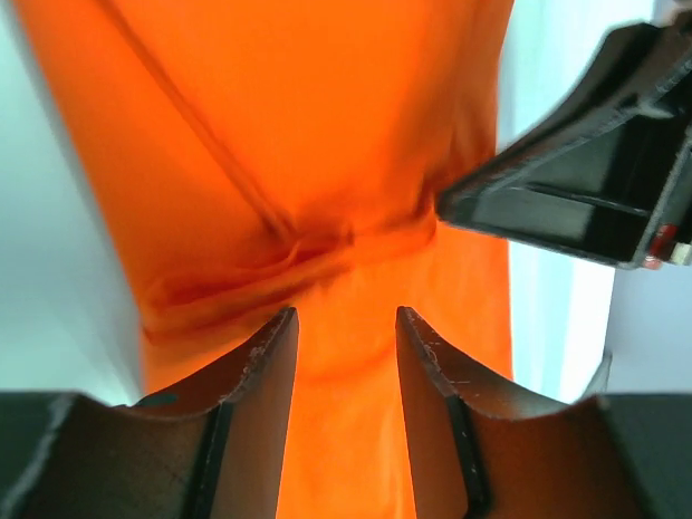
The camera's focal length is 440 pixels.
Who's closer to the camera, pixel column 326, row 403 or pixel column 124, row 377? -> Pixel column 124, row 377.
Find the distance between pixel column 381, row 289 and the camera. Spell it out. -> Two hundred thirteen millimetres.
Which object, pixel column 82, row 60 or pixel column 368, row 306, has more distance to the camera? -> Pixel column 368, row 306.
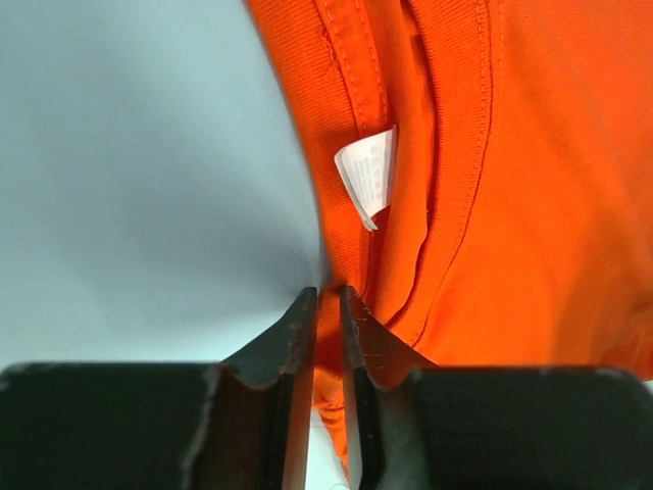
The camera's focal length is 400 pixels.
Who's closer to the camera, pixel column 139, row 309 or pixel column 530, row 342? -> Pixel column 139, row 309.
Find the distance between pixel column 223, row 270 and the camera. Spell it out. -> One hundred thirty millimetres.
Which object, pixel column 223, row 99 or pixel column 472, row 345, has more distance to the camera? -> Pixel column 472, row 345.
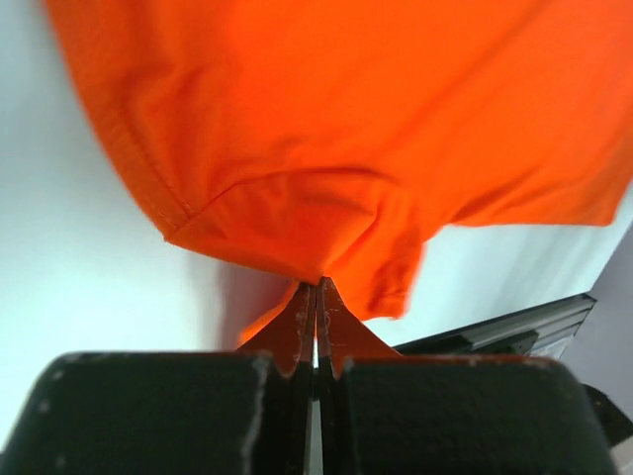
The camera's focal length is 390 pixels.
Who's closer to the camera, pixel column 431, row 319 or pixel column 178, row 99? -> Pixel column 178, row 99.
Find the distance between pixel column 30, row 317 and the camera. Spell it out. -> One hundred sixty-one millimetres.
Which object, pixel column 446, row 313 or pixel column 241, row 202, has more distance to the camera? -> Pixel column 446, row 313.
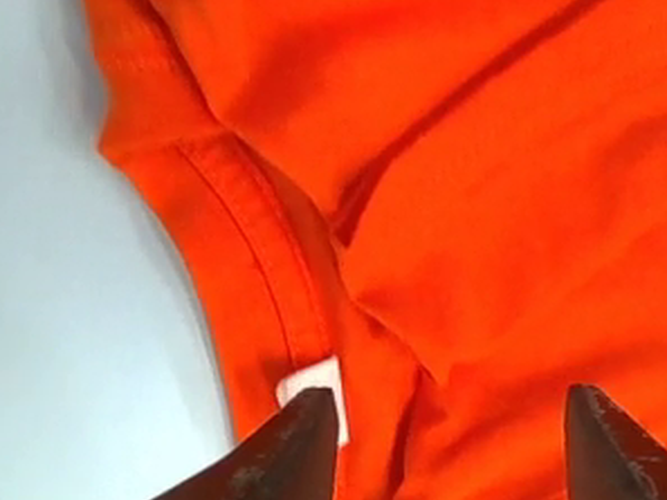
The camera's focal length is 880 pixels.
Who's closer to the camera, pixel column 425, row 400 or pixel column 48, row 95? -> Pixel column 48, row 95.
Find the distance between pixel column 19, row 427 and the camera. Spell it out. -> Two hundred twenty-eight millimetres.
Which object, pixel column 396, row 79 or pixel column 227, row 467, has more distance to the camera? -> Pixel column 396, row 79.
